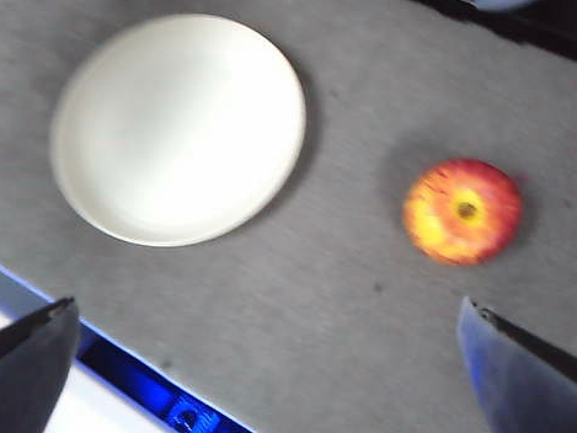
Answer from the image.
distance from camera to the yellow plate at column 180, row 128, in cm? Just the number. 46.2
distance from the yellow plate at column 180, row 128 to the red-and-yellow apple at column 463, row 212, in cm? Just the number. 23.9
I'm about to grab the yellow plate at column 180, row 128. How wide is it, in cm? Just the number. 21.1
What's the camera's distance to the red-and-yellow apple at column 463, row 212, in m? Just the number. 0.351
